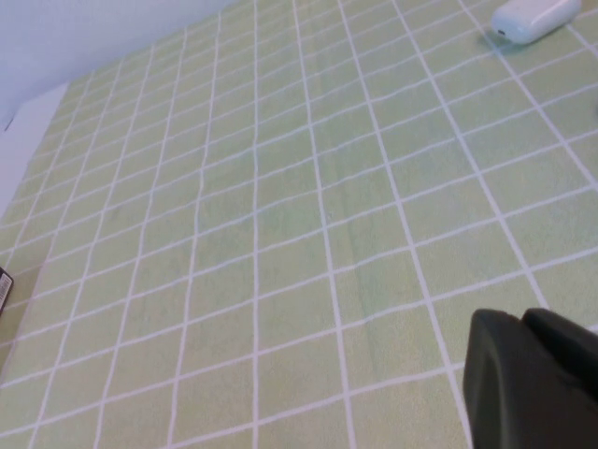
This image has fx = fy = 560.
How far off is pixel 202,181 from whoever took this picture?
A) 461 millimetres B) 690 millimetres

A)

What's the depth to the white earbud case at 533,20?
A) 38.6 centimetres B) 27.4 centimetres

A)

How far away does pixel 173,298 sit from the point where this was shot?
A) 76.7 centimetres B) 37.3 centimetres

B)

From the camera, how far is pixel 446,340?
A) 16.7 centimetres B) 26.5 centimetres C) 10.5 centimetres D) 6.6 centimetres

B)

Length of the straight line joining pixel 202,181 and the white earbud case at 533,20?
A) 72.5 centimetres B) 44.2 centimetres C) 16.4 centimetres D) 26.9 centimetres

D)

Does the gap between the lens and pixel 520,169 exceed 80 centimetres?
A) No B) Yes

A)

